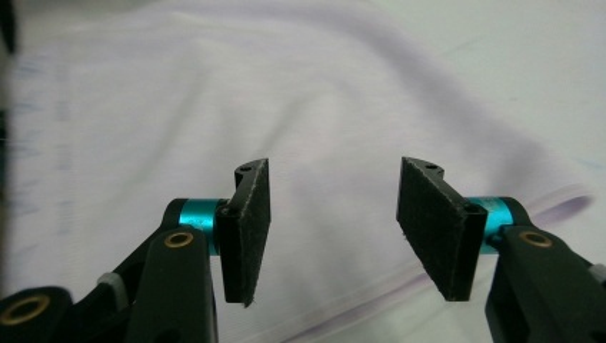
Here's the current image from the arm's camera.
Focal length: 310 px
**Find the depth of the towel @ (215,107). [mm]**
227 millimetres.

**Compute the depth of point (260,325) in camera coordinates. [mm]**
142 millimetres.

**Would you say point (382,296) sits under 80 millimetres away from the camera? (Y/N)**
N.

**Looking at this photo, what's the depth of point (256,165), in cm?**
10.3 centimetres.

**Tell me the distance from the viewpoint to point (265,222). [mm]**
96 millimetres.

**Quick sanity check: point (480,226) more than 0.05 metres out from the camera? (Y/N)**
Y.

